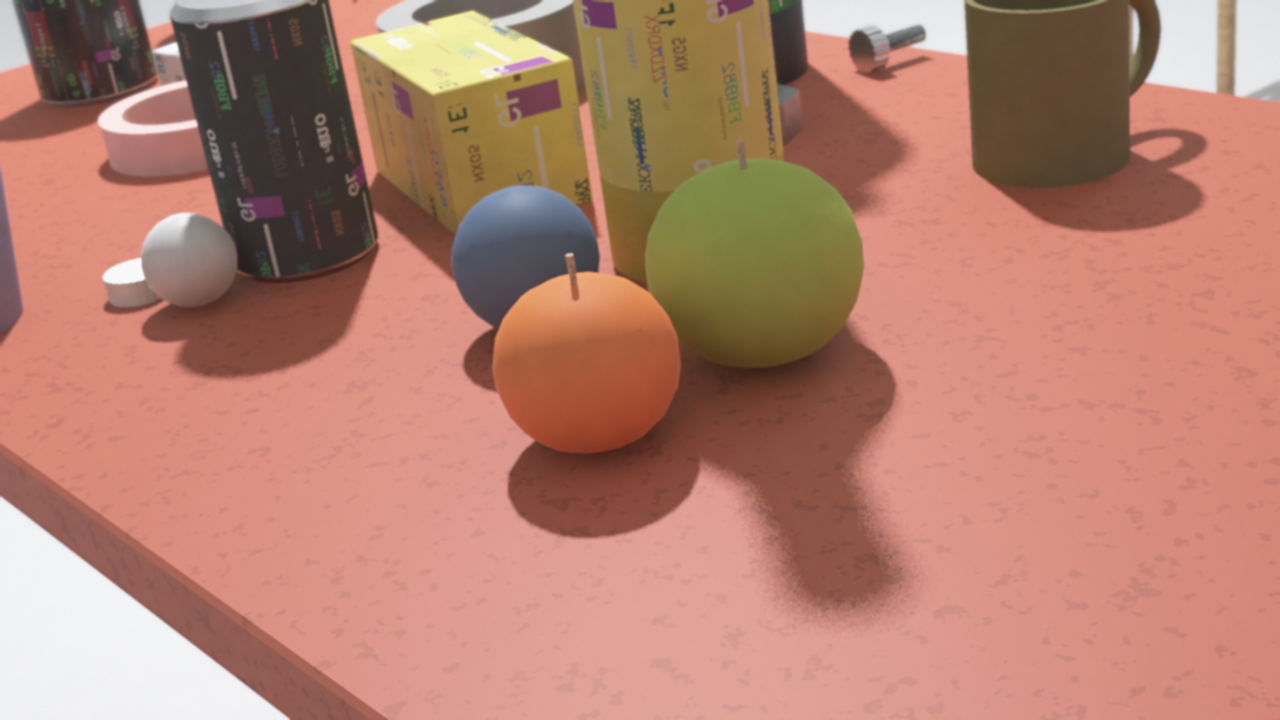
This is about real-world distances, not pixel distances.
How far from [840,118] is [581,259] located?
0.842ft

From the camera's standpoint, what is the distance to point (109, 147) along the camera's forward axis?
36.50 inches

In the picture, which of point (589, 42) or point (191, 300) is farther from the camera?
point (191, 300)

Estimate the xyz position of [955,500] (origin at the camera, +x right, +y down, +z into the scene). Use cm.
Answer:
(9.5, 4.2, 51.6)

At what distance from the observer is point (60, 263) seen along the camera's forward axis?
2.659 feet

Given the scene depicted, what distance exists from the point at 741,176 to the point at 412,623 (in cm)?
19.4

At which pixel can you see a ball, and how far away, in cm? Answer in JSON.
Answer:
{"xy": [518, 248], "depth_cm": 63.1}

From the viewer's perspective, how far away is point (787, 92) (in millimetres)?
834

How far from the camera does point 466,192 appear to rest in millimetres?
762

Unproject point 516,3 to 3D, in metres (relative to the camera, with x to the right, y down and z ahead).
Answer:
(-0.071, -0.206, 0.994)

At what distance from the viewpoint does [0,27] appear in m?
4.367

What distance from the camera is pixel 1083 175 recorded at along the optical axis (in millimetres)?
730

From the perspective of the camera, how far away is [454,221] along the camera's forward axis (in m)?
0.769

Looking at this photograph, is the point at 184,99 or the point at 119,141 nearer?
the point at 119,141

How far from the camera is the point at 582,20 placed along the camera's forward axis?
0.666 metres

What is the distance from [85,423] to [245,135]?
5.65 inches

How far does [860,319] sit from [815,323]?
0.060m

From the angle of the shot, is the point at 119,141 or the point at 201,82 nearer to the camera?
the point at 201,82

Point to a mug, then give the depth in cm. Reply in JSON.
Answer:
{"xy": [1054, 87], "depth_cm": 71.3}
